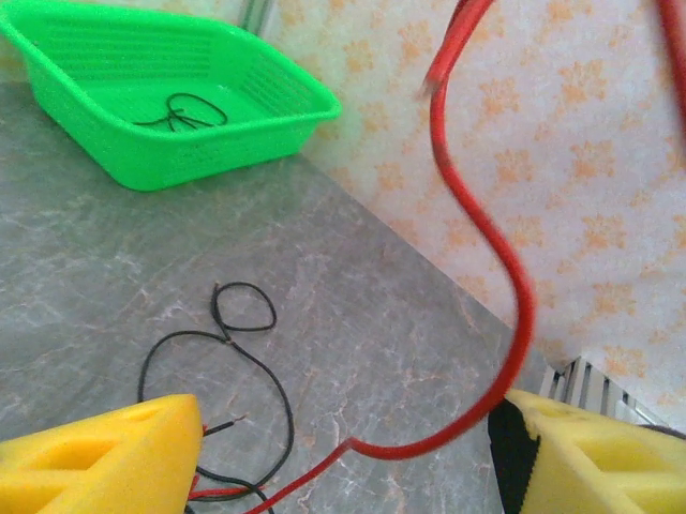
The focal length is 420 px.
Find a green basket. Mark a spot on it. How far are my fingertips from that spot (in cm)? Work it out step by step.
Where the fingertips would meet: pixel (343, 413), depth ≈ 9.4 cm
Green basket: pixel (105, 64), depth ≈ 54.4 cm
Forward = object depth − fingertip depth = 54.4 − 9.4 = 45.0 cm
Right of the fingertips ≈ -30.4 cm
Down from the fingertips ≈ -28.7 cm
Total distance = √(forward² + right² + down²) = √(45.0² + (-30.4)² + (-28.7)²) = 61.4 cm
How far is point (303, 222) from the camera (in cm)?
54.9
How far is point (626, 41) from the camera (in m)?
0.464
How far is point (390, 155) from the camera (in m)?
0.662
